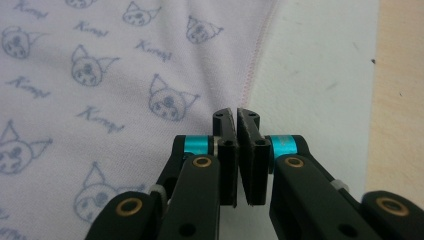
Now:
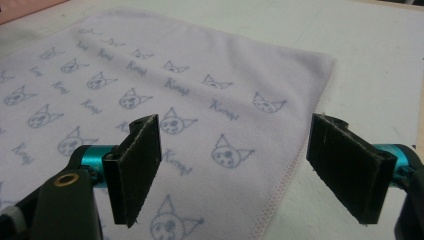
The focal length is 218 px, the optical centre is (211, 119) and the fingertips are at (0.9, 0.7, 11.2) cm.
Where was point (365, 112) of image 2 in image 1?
[324, 29]
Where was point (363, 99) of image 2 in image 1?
[321, 15]
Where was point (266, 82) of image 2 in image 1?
[201, 6]
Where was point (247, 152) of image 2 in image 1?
[191, 97]
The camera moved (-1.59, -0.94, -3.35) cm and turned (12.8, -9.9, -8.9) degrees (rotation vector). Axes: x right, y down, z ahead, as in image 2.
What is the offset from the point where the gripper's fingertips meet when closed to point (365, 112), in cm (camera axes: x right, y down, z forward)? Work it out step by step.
Same point in image 1: (324, 29)
Lens distortion: small
Without the rotation = (324, 29) rotated by (-12.8, 9.9, 8.9) degrees = (378, 97)
Parallax in y = 97 - 112 = -15 px
Pixels from centre = 97 - 119 = -22 px
Depth = (focal length * move down - pixels from centre * move ahead) / parallax = (218 * (-0.94) - (-22) * (-3.35)) / (-15) = (-204.92 - 73.7) / (-15) = -278.62 / (-15) = 18.6 cm
Right of the camera ≈ 13.3 cm
Down from the camera ≈ -0.6 cm
From the fingertips = (right, down, depth) - fingertips = (13.3, -0.6, 18.6) - (0.9, 0.7, 11.2) = (12.4, -1.3, 7.4) cm
Is that point where the fingertips would close? no
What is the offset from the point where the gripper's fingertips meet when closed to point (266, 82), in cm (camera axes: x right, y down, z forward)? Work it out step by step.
Same point in image 1: (201, 6)
Lens distortion: small
Without the rotation = (201, 6) rotated by (-12.8, 9.9, 8.9) degrees = (251, 64)
Parallax in y = 64 - 82 = -18 px
Pixels from centre = 64 - 119 = -55 px
Depth = (focal length * move down - pixels from centre * move ahead) / parallax = (218 * (-0.94) - (-55) * (-3.35)) / (-18) = (-204.92 - 184.25) / (-18) = -389.17 / (-18) = 21.6 cm
Right of the camera = (x - centre x) * depth / focal length = (266 - 211) * 21.6 / 218 = 5.4 cm
Down from the camera = (y - centre y) * depth / focal length = (82 - 119) * 21.6 / 218 = -3.7 cm
From the fingertips = (right, down, depth) - fingertips = (5.4, -3.7, 21.6) - (0.9, 0.7, 11.2) = (4.5, -4.4, 10.4) cm
Is that point where the fingertips would close? no
